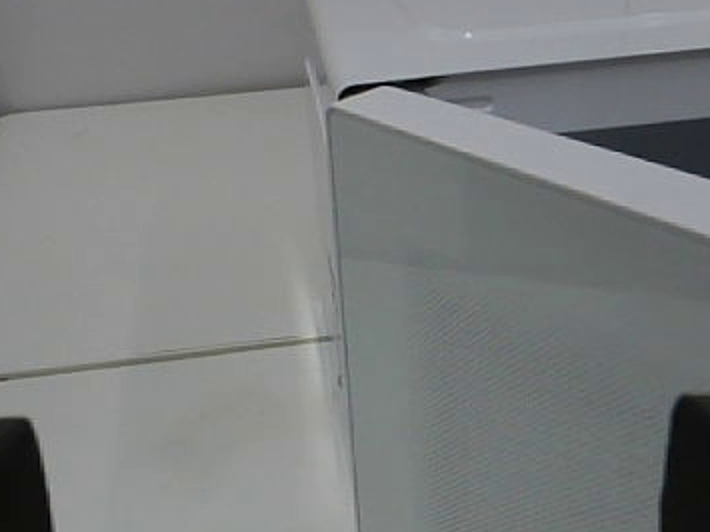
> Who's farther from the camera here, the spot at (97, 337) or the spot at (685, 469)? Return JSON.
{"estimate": "spot at (97, 337)"}
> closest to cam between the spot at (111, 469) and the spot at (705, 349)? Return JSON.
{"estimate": "spot at (705, 349)"}
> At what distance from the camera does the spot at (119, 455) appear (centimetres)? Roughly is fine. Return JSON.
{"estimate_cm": 61}
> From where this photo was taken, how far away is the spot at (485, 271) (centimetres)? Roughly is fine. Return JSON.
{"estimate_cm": 35}
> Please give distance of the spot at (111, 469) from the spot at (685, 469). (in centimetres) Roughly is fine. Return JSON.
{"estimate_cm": 53}
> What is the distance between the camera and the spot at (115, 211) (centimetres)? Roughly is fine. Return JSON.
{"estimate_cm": 96}
